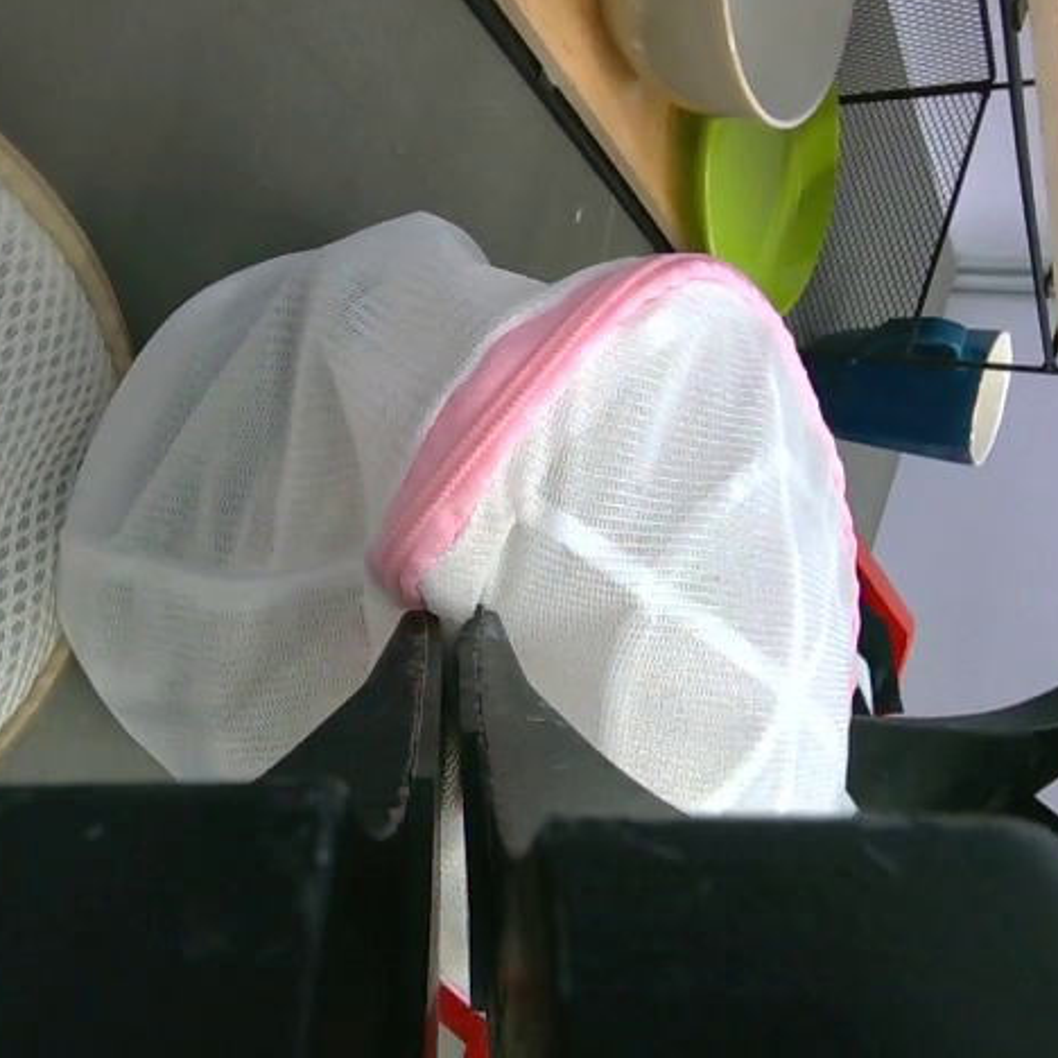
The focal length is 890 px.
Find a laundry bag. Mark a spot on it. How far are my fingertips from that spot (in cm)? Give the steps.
Where the fingertips would meet: pixel (453, 631), depth ≈ 14.9 cm
Laundry bag: pixel (663, 496), depth ≈ 14.2 cm
Ahead = object depth - fingertip depth = 14.2 - 14.9 = -0.7 cm
Right of the fingertips ≈ 3.4 cm
Down from the fingertips ≈ -2.2 cm
Total distance = √(ahead² + right² + down²) = √((-0.7)² + 3.4² + (-2.2)²) = 4.1 cm
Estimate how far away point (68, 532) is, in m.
0.20
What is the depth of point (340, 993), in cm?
4.3
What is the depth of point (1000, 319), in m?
0.86
